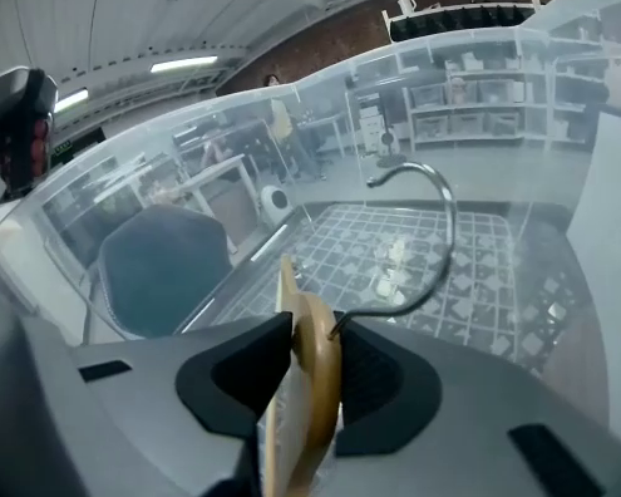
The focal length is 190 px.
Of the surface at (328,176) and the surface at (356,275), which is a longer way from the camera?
surface at (328,176)
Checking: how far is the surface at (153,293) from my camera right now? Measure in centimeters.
24.4
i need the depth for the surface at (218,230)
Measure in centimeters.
31.7
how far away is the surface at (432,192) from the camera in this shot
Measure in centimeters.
29.8
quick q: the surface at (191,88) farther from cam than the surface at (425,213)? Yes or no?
yes
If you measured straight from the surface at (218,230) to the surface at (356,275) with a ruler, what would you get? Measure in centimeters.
24.5
